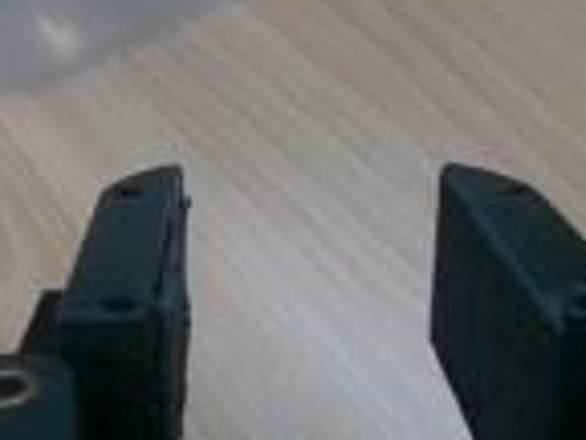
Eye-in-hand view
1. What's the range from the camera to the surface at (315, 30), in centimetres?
around 23.7 centimetres
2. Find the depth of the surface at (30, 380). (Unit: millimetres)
around 69 millimetres
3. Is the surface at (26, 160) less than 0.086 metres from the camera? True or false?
false
